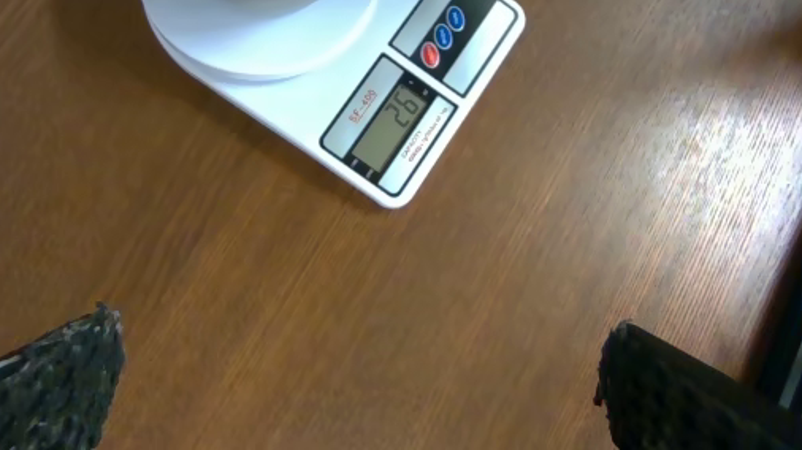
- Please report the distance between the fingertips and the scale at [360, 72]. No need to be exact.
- About 9 in
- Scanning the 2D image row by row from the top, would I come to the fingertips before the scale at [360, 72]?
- No
